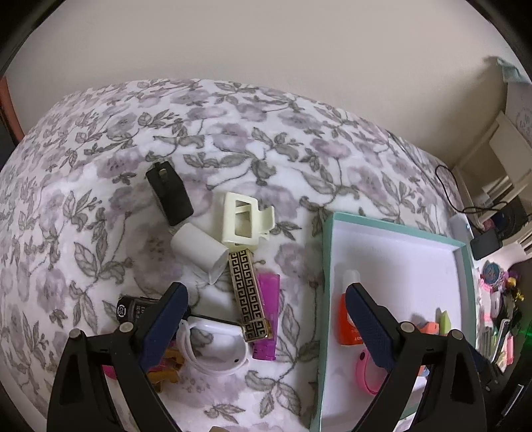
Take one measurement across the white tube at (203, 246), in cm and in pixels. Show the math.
Physical size ≈ 2.6 cm
Endpoints: (190, 262), (212, 237)
Size in pixels = √((212 − 190)² + (262 − 237)²) = 33 px
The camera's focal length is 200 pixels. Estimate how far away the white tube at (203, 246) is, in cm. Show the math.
Depth = focal length × physical size ÷ size in pixels = 200 × 2.6 ÷ 33 = 15.8 cm
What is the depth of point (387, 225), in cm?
21.1
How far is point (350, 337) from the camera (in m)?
0.154
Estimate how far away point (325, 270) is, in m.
0.185
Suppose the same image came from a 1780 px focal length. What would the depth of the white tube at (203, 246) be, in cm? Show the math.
Depth = focal length × physical size ÷ size in pixels = 1780 × 2.6 ÷ 33 = 140.2 cm
